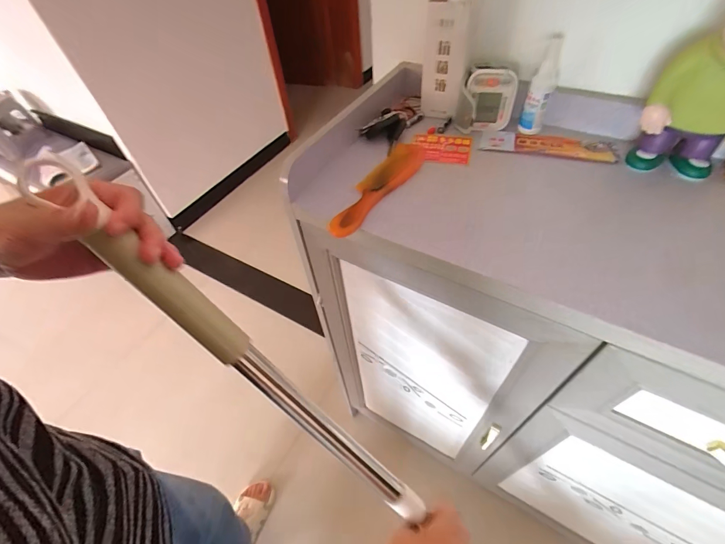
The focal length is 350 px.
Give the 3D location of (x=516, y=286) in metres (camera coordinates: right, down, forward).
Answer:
(0.159, 0.015, 0.362)

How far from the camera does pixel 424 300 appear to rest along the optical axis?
1.534 feet

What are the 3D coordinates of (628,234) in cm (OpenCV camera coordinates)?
(29.8, -4.2, 39.0)

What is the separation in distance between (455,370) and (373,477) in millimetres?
233

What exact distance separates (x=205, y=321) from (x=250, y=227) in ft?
5.570

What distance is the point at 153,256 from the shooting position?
265 mm

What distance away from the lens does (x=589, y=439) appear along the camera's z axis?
48.9 cm

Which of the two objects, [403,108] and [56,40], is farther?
[56,40]

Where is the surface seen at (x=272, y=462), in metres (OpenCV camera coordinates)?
(-0.285, 0.599, 1.099)

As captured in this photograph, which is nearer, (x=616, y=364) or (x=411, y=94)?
(x=616, y=364)

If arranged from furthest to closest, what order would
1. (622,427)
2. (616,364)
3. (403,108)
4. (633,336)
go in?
(403,108) → (622,427) → (616,364) → (633,336)

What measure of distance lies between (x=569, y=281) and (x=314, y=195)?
312mm

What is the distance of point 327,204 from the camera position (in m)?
0.449

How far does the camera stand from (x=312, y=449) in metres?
1.108

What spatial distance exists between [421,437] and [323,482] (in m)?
0.372

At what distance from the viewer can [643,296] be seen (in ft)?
1.120

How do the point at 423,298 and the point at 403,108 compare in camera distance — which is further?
the point at 403,108

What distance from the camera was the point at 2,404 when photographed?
224 millimetres

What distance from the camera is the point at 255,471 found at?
1.084m

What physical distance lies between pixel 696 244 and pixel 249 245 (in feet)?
6.072

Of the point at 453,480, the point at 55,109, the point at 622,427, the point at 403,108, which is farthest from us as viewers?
the point at 55,109

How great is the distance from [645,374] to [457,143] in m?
0.375

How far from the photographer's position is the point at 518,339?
0.419m
